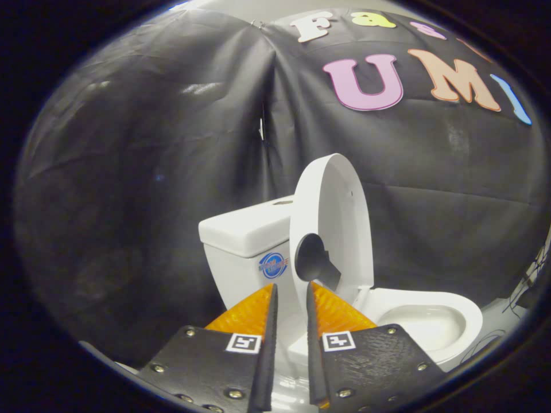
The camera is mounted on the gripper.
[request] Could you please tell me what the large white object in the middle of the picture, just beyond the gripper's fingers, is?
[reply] It is a toilet.
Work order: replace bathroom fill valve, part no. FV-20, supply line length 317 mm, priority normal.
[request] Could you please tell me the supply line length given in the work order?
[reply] The supply line length given is 317 mm.
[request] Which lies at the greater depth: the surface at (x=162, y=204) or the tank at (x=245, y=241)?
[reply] surface at (x=162, y=204)
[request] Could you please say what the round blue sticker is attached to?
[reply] The front of the toilet's tank.
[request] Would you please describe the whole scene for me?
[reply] A white toilet with its lid raised stands in front of black sheeting, with colourful letters fixed to the sheeting at the upper right. A gripper with orange and black fingers reaches in from the bottom of the view. The picture has a rounded, wide-angle look with dark corners.
